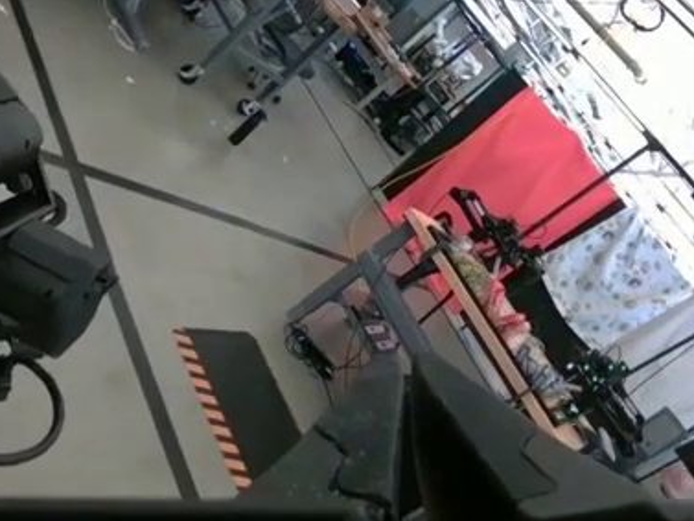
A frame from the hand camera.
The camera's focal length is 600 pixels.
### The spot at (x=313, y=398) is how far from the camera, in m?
2.672 meters from the camera.

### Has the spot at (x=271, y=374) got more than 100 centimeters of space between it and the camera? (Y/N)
Y.

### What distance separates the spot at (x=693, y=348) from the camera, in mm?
Depth: 3740 millimeters.

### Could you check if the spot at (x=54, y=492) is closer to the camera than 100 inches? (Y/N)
Y.

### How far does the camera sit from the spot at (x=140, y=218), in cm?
Somewhere near 249.3 centimeters.

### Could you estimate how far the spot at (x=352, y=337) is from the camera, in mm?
3157 millimeters or so.

